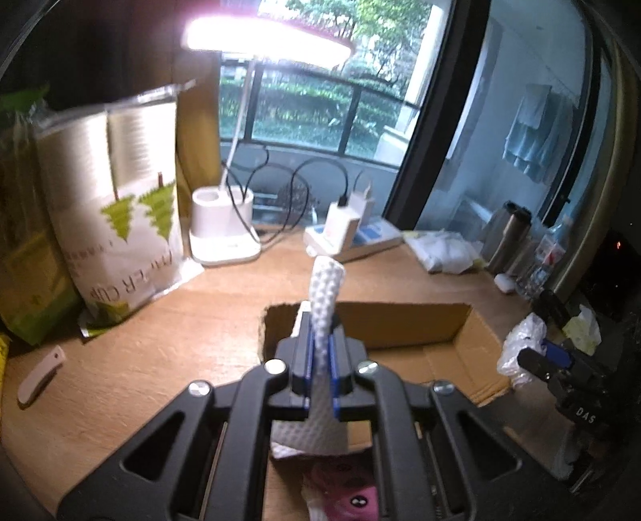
What depth would a depth sensor at the camera report for the cloth located at (323, 308)?
It's 12.0 cm away.
Depth ordering question: the point at (277, 435) in front of the point at (484, 95) relative to the camera? True or false?
true
what is distance of the point at (495, 135) to the camera
Somewhere near 152.1 cm.
depth of the point at (121, 221)
Around 16.1 cm.
please estimate depth for the point at (209, 67)
Approximately 21.5 cm.
Now find how far the cloth located at (323, 308) is from the point at (484, 95).
About 246.8 cm.
The point at (495, 135) from the point at (295, 270), distance?
About 224.8 cm.
